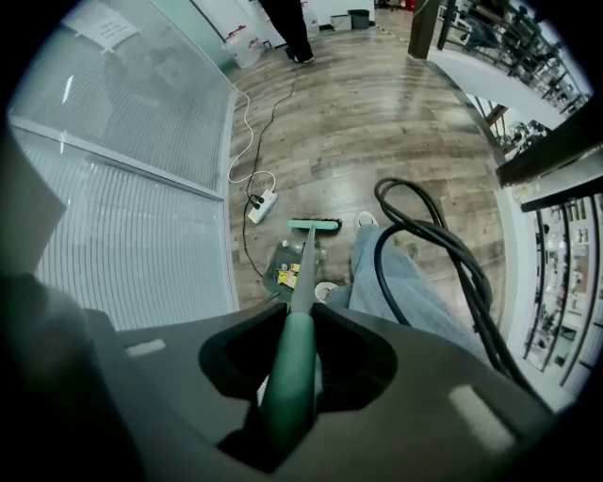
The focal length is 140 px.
- Distance, the surface at (x=293, y=141) to the surface at (x=381, y=173)? A rough figure will do. Reply in plain English.
- ~58 centimeters
- The surface at (x=357, y=221) and the surface at (x=223, y=242): distance? A rough figure will do. Reply in plain English.
- I'd say 83 centimeters.
- Which of these is closer to the viewer: the surface at (x=223, y=242) or the surface at (x=381, y=173)? Reply in plain English.
- The surface at (x=381, y=173), I think.
